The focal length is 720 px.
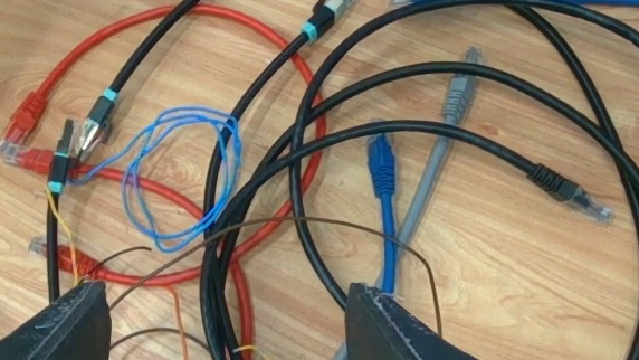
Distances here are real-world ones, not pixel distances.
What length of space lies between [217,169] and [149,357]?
4.17 inches

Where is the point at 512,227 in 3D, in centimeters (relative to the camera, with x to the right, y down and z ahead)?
(9.8, 2.5, 38.7)

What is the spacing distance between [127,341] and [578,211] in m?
0.243

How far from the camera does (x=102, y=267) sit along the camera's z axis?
1.265 ft

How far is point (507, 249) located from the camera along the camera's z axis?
0.382 metres

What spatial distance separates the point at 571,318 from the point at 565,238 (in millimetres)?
41

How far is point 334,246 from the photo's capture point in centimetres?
38.7

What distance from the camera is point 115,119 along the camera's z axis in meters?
0.424

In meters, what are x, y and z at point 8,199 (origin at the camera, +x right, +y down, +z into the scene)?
(-0.184, 0.011, 0.407)

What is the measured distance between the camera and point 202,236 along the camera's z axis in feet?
1.279

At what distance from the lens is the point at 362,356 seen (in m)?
0.127

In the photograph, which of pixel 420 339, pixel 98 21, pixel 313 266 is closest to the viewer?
pixel 420 339

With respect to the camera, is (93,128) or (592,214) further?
(93,128)

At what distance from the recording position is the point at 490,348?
36.4cm

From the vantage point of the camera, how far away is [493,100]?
41.6 cm

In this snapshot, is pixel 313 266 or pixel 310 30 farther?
pixel 310 30

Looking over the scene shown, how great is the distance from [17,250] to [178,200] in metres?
0.098

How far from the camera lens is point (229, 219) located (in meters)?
0.374

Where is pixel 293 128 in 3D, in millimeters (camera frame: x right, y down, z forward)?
(-15, -28, 394)

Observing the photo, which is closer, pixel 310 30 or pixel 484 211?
pixel 484 211

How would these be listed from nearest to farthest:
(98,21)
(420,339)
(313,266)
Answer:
(420,339) < (313,266) < (98,21)

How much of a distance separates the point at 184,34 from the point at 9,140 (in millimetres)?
125

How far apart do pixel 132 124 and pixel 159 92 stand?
0.085 feet
